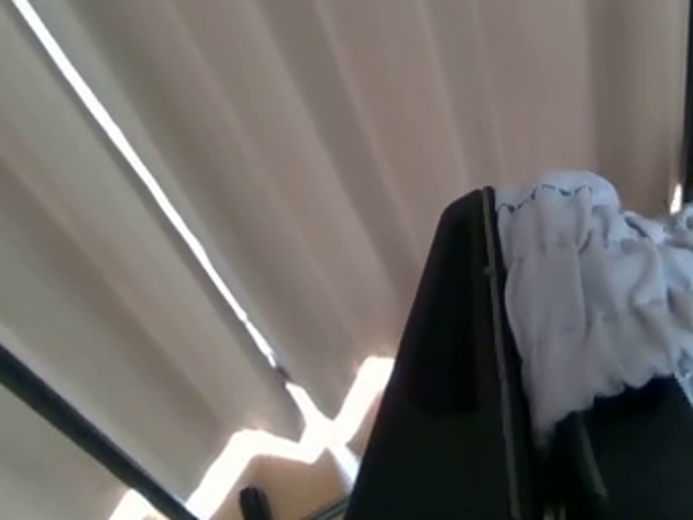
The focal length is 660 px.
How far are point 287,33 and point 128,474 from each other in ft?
1.68

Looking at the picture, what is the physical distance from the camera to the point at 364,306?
1.09 metres

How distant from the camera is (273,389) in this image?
43.40 inches

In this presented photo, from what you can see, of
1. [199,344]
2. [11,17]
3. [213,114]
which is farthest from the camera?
[199,344]

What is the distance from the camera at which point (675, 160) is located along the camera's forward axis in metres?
1.16

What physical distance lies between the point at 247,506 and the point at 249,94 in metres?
0.66

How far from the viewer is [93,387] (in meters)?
0.99

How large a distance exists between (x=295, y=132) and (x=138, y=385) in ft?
1.49

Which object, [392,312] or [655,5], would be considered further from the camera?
[392,312]

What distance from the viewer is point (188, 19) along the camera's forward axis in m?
0.75

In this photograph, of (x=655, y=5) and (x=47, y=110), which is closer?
(x=47, y=110)

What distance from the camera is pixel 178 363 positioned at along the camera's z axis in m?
1.07

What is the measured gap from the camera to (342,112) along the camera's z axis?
87.4 centimetres

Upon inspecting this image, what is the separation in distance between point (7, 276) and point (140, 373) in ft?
0.83

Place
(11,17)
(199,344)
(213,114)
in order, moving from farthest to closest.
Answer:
(199,344), (213,114), (11,17)

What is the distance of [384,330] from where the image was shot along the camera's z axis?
1.13 m

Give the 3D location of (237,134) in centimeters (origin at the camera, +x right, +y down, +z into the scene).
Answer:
(-13.4, -15.9, 85.9)

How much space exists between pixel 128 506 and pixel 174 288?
1.535 feet

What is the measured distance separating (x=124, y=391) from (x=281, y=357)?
22.8cm

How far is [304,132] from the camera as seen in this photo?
85.8 cm

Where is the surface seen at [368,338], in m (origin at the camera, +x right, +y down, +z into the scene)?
(0.042, 0.136, 1.144)

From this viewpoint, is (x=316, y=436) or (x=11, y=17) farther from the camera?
(x=316, y=436)

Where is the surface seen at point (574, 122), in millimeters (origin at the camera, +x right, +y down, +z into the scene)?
(369, -222, 1013)
